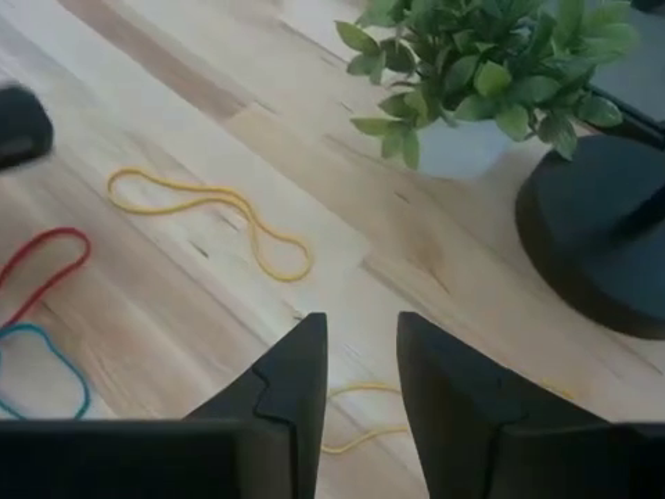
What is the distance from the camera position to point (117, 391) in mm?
231

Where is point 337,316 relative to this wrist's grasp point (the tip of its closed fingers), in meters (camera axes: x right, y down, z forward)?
(-0.005, 0.021, 0.160)

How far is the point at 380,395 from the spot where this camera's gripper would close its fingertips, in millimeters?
153

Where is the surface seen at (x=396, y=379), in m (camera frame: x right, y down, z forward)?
(0.036, 0.073, 0.254)

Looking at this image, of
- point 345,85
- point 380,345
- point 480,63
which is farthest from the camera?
point 345,85

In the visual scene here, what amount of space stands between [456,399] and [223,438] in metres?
0.05

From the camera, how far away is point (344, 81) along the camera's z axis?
377mm

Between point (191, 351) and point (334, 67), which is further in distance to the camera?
point (334, 67)

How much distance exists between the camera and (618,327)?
28.6 centimetres

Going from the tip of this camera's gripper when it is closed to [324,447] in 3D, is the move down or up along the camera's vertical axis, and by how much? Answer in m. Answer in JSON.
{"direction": "down", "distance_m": 0.082}

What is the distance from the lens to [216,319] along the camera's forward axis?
25.8cm

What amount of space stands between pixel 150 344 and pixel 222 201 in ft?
0.34

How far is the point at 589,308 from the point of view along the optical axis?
11.22 inches

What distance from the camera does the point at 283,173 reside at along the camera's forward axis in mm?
319

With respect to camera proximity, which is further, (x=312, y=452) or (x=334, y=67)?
(x=334, y=67)

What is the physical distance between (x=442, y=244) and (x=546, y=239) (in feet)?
0.22

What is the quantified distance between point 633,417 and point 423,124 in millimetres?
207

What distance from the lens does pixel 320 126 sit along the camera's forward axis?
34.7 cm

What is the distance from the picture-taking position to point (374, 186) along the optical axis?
32.3 cm

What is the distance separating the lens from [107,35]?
1.219 feet

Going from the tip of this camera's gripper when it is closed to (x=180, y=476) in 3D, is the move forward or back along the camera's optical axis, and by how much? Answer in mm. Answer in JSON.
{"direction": "back", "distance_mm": 73}

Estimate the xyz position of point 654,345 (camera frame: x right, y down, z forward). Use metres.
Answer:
(0.204, 0.061, 0.286)

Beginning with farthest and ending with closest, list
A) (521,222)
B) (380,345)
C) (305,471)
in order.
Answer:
1. (521,222)
2. (380,345)
3. (305,471)

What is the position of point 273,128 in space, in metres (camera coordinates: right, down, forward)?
(-0.045, -0.092, 0.340)

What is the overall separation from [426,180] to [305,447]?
0.29 metres

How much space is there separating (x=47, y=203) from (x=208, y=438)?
0.31 metres

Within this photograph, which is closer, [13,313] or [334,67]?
[13,313]
